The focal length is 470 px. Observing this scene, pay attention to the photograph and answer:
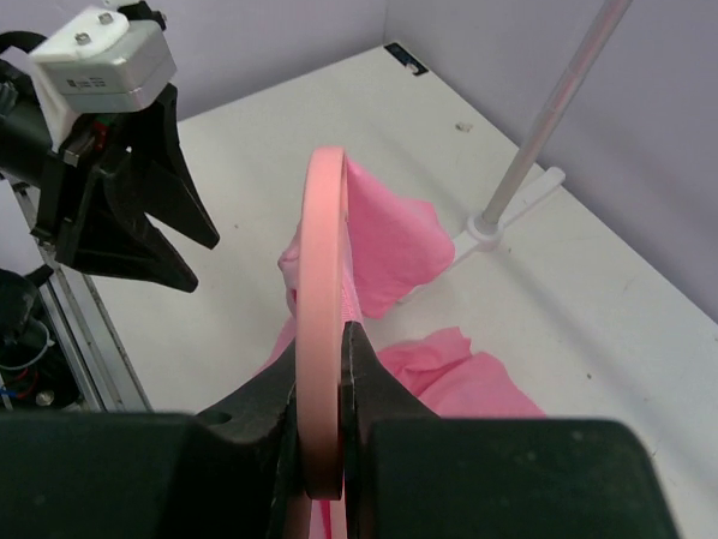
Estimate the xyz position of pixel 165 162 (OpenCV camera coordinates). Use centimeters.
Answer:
(-12.7, -7.0, 30.5)

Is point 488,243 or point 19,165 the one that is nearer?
point 19,165

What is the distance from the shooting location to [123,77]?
20.2 centimetres

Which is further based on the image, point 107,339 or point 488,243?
point 488,243

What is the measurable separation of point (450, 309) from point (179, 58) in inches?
23.08

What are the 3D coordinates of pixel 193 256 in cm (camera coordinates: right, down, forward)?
(-23.6, -1.9, 66.9)

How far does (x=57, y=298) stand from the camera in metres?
0.624

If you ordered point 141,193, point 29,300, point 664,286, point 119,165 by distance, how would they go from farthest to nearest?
1. point 664,286
2. point 29,300
3. point 141,193
4. point 119,165

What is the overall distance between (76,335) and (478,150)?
0.678 meters

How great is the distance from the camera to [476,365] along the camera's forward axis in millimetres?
592

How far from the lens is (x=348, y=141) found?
810 millimetres

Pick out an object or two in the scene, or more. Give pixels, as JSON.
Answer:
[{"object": "hanger", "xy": [323, 282]}, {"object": "t-shirt", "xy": [390, 240]}]

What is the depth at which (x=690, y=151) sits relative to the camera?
1.993 feet

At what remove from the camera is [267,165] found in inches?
30.24

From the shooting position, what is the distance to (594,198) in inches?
29.89

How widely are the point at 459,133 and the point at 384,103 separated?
148 mm

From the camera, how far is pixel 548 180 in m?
0.767

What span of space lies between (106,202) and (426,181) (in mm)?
581
